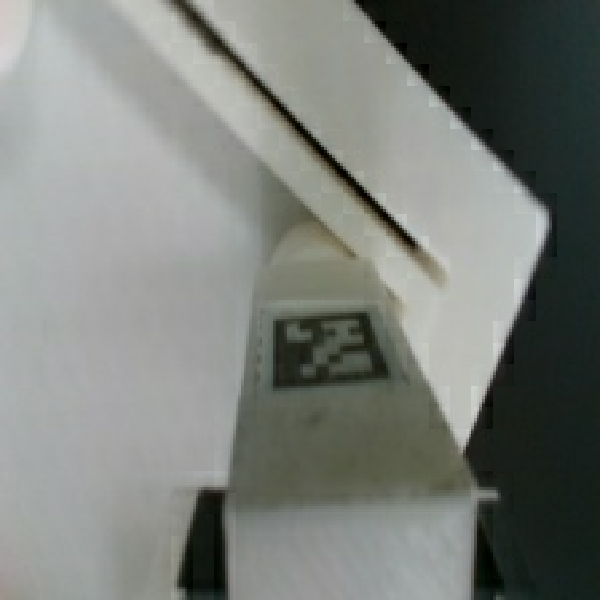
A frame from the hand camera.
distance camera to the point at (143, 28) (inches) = 4.1
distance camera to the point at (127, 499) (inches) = 5.9
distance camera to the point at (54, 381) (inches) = 5.7
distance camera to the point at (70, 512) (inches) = 6.0
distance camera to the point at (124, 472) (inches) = 5.9
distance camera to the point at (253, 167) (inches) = 5.3
